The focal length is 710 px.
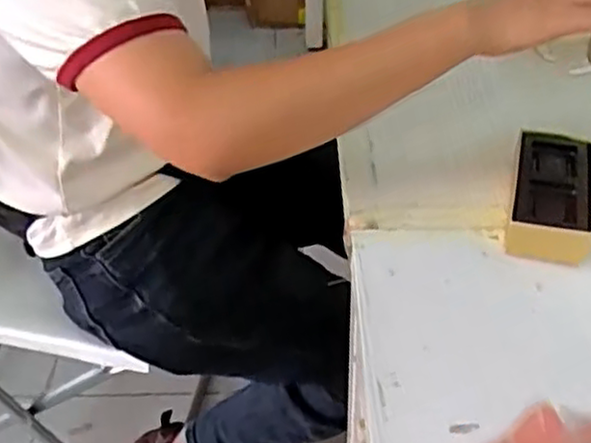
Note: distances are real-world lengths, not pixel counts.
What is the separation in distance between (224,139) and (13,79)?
11.17 inches

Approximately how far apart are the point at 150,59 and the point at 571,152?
0.324m

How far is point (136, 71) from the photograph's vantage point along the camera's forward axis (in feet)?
1.678

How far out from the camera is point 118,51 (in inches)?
19.81

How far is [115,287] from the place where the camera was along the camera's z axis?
2.509 ft

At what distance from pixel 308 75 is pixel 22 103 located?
1.113ft

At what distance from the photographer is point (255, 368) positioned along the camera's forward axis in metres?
0.821

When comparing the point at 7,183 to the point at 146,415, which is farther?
the point at 146,415

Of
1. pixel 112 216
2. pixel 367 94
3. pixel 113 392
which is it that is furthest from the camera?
pixel 113 392

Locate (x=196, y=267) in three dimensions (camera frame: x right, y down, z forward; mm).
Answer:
(-106, 49, 764)

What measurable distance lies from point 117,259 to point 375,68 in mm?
391

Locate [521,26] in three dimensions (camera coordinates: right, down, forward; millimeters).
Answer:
(159, -137, 495)

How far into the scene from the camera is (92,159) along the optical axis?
0.714 metres

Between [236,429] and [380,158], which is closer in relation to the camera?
[380,158]

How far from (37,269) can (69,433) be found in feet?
1.473

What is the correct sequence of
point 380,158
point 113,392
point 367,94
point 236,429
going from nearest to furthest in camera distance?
1. point 367,94
2. point 380,158
3. point 236,429
4. point 113,392

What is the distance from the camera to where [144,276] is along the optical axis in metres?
0.750

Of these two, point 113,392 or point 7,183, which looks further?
point 113,392

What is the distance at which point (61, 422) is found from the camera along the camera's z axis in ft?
4.095

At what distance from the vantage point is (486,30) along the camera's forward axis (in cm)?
49.1

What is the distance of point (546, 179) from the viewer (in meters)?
0.523

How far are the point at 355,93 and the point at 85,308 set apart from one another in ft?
1.472

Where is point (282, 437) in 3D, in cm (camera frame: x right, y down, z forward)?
(-1.8, 29.4, 97.0)
